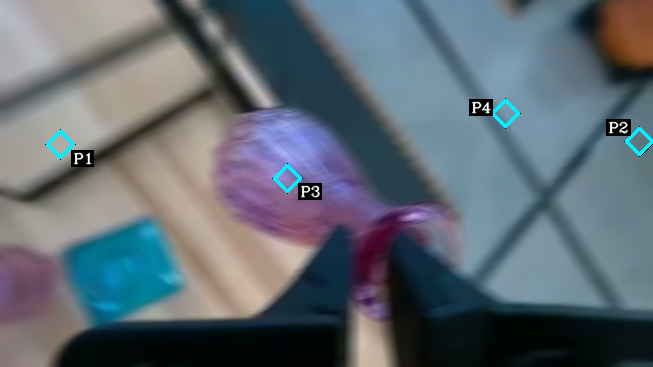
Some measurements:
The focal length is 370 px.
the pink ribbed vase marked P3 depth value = 14.4 centimeters
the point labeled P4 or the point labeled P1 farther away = the point labeled P4
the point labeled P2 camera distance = 221.6 centimeters
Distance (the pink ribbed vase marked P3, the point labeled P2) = 284.1 centimeters
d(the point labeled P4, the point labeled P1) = 189.0 centimeters
